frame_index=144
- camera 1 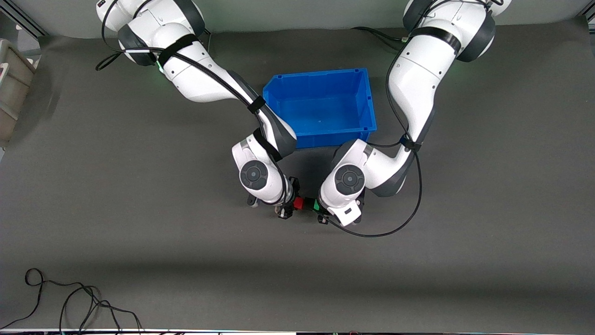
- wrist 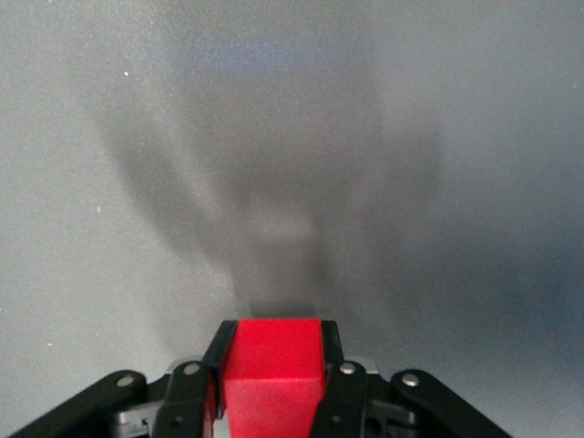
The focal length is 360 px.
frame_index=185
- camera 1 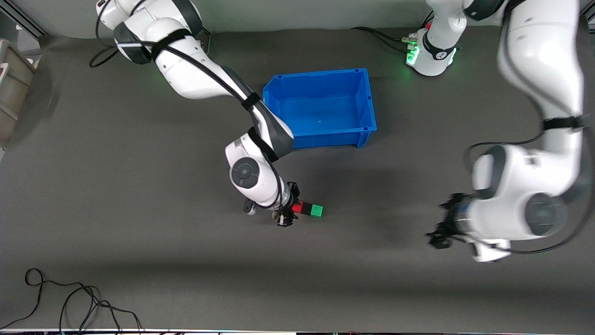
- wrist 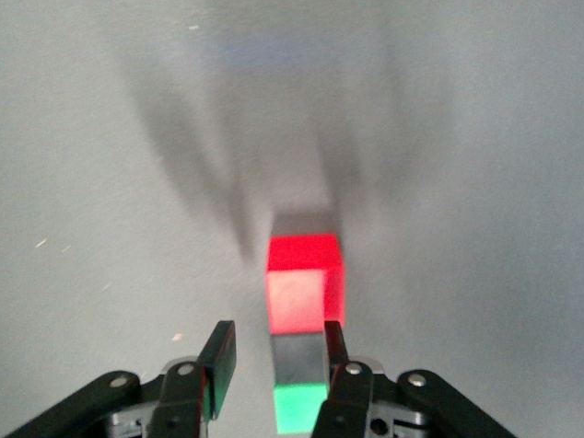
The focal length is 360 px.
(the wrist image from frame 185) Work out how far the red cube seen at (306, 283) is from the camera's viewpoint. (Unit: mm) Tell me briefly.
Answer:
Roughly 157 millimeters.
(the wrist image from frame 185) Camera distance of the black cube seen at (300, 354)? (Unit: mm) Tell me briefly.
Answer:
Approximately 174 millimeters.
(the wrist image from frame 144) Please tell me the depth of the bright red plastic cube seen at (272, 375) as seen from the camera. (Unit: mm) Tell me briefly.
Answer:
Depth: 120 millimeters.
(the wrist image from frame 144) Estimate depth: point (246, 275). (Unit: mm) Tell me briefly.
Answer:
The depth is 175 millimeters.
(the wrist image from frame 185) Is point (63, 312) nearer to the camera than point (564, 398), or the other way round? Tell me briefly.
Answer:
Going with point (63, 312).
